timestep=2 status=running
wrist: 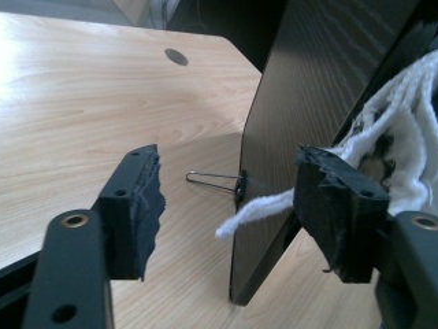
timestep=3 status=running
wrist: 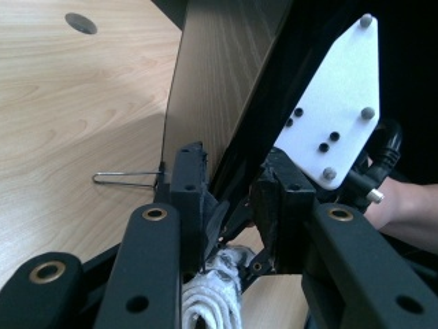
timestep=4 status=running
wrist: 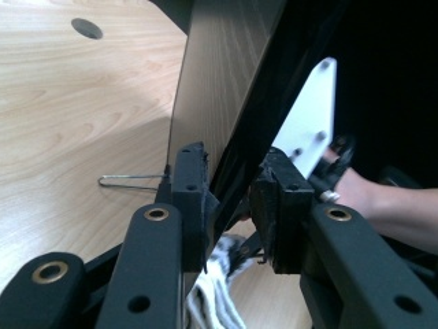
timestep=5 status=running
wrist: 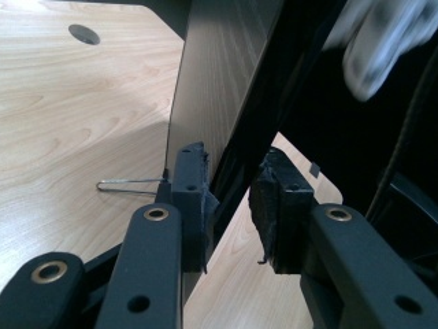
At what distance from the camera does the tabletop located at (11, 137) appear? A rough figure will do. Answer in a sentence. It's 11 inches away.
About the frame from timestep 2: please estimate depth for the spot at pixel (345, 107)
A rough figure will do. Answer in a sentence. That's 6 inches.
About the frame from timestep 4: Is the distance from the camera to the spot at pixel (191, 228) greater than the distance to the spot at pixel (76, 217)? Nope.
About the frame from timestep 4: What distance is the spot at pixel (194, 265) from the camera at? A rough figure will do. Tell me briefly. Roughly 3 inches.
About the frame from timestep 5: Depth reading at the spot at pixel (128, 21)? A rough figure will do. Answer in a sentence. The camera is 22 inches from the spot at pixel (128, 21).
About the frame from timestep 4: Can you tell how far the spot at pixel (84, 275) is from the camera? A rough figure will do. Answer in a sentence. The depth is 2 inches.
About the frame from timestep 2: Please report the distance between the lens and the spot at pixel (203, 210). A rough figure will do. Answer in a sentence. The spot at pixel (203, 210) sits about 14 inches away.
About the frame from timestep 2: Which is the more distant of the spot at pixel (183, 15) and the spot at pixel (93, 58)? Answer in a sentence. I think the spot at pixel (183, 15).
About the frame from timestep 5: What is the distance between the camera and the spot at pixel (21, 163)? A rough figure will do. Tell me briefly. Approximately 11 inches.
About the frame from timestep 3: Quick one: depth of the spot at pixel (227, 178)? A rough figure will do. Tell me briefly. Roughly 4 inches.
